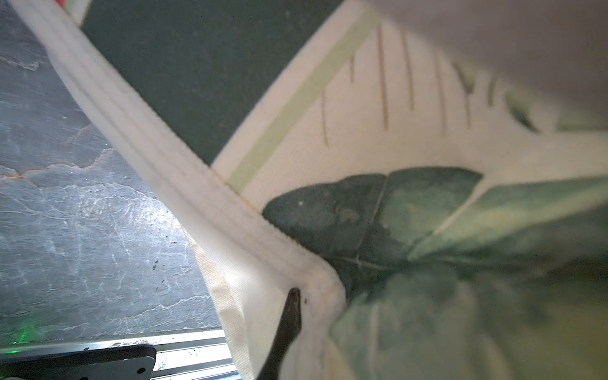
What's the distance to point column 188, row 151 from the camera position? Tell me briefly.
Depth: 6.8 centimeters.

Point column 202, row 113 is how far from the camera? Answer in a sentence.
I'd say 6.6 centimeters.

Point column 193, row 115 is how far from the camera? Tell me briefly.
6.6 centimeters.

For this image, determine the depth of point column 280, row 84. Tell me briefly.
6.1 centimeters, roughly.

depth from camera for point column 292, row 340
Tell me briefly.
Looks like 6.4 centimeters.

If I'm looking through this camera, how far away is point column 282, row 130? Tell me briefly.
Maybe 6.2 centimeters.

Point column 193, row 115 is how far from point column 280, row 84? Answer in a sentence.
That's roughly 2.9 centimeters.

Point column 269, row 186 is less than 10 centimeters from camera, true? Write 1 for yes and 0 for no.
1

